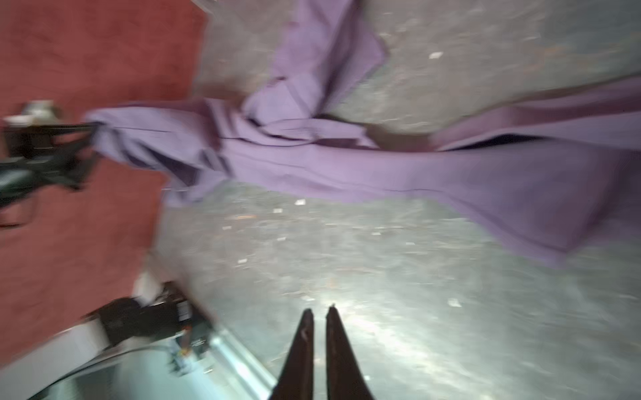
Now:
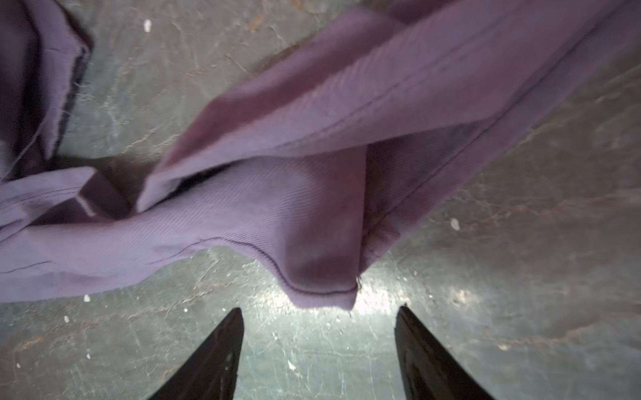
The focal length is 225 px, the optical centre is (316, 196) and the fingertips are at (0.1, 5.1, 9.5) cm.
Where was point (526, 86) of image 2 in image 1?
out of view
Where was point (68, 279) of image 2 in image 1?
[305, 183]
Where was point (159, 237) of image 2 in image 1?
[427, 172]
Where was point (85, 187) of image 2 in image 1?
[363, 133]
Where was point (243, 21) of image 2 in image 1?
[520, 66]
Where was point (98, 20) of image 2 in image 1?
[399, 46]
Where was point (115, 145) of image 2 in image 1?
[373, 117]
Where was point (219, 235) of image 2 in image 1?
[445, 190]
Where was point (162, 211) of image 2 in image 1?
[454, 154]
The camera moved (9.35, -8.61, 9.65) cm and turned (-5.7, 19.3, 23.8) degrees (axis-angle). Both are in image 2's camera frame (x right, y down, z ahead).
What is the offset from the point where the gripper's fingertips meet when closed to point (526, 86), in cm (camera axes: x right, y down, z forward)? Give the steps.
Same point in image 1: out of view, so can't triangulate
Depth by eye ~ 10.1 cm
Right of the camera ~ 9.4 cm
Down from the camera ~ -4.6 cm
From the fingertips = (right, down, depth) - fingertips = (9.4, -4.6, 10.1) - (0.1, 5.1, 9.5) = (9.3, -9.7, 0.6) cm
Between the fingers? no
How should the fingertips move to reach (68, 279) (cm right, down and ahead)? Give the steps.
Same point in image 1: (305, 183)
Lens distortion: small
Corrected for the turn = (305, 183) rotated by (5.7, -19.3, -23.8) degrees = (217, 182)
Shift in x = 217 - 68 = 149 px
Pixels from centre = 217 - 316 = -99 px
Depth = (focal length * move right - pixels from centre * move ahead) / shift = (225 * 9.35 - (-99) * 9.65) / 149 = (2103.75 - (-955.35)) / 149 = 3059.1 / 149 = 20.5 cm
Right of the camera ~ -22.7 cm
Down from the camera ~ 7.1 cm
From the fingertips = (right, down, depth) - fingertips = (-22.7, 7.1, 20.5) - (0.1, 5.1, 9.5) = (-22.8, 2.0, 11.0) cm
Between the fingers? no
